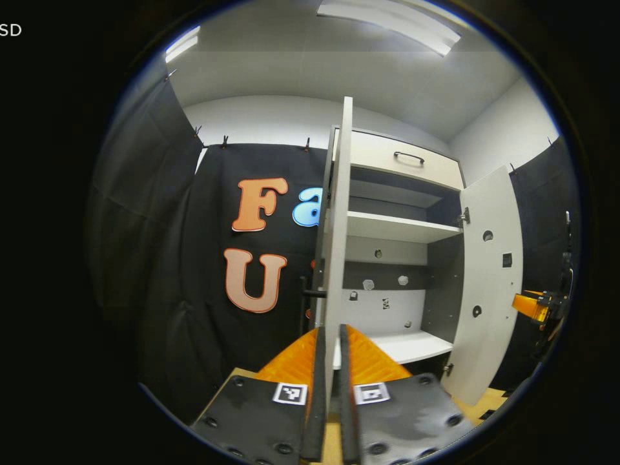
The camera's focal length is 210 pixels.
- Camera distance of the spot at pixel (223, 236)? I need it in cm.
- 82.4 cm.
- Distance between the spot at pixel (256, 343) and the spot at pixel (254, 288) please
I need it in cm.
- 28.9 cm.
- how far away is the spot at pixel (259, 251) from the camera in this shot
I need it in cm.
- 81.6 cm.
